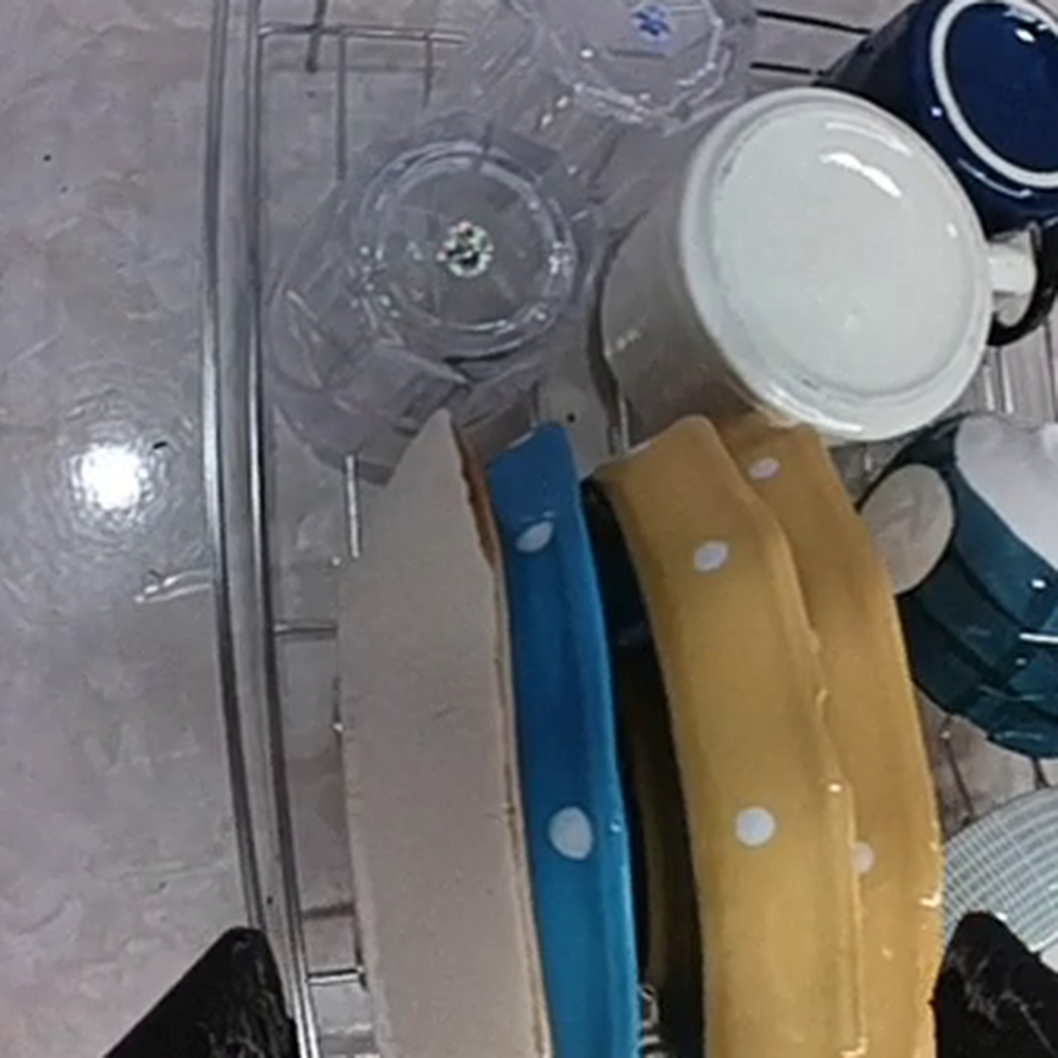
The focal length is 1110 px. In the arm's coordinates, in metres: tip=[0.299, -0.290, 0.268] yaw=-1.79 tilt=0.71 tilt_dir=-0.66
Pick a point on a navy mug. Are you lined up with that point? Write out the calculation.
Navy mug: at (974, 67)
Spot straight below the gripper: (455, 851)
Offset right in the image ≈ 0.180 m
Offset up in the image ≈ 0.198 m
Image right, in the arm's axes = (cos(yaw), sin(yaw)) = (cos(-1.79), sin(-1.79)) = (-0.217, -0.976)
Image up, in the arm's axes = (-sin(yaw), cos(yaw)) = (0.976, -0.217)
Move = offset right × image right + offset up × image up = 0.180 × (-0.217, -0.976) + 0.198 × (0.976, -0.217) = (0.154, -0.219) m
Target = tip + move = (0.299, -0.290) + (0.154, -0.219) = (0.453, -0.509) m
Distance to move = √(0.154² + (-0.219)²) = 0.268 m
Lined up (within 0.02 m)? 0.268 ≥ 0.02, so no
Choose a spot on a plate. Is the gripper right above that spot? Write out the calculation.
Plate: at (569, 755)
Spot straight below the gripper: (455, 851)
Offset right in the image ≈ 0.020 m
Offset up in the image ≈ 0.014 m
Image right, in the arm's axes = (cos(yaw), sin(yaw)) = (cos(-1.79), sin(-1.79)) = (-0.217, -0.976)
Image up, in the arm's axes = (-sin(yaw), cos(yaw)) = (0.976, -0.217)
Move = offset right × image right + offset up × image up = 0.020 × (-0.217, -0.976) + 0.014 × (0.976, -0.217) = (0.009, -0.023) m
Target = tip + move = (0.299, -0.290) + (0.009, -0.023) = (0.308, -0.313) m
Distance to move = √(0.009² + (-0.023)²) = 0.025 m
Lined up (within 0.02 m)? 0.025 ≥ 0.02, so no
